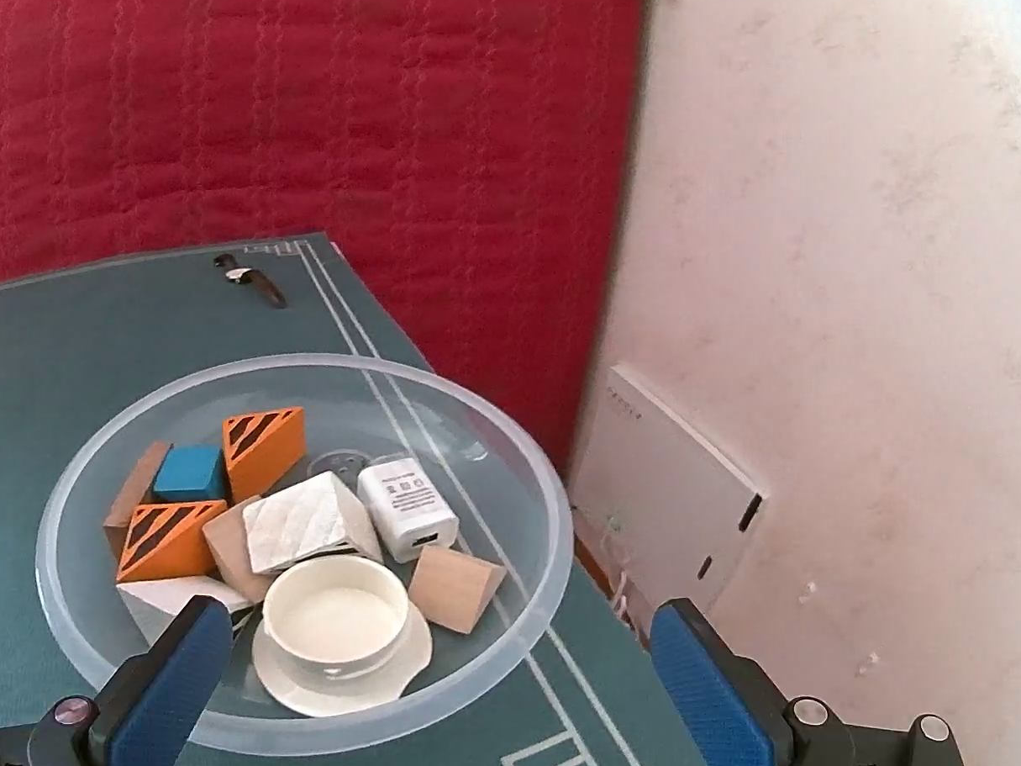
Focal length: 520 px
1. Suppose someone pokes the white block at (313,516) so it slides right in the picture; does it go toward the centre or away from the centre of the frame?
toward the centre
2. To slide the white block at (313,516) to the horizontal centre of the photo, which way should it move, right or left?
right
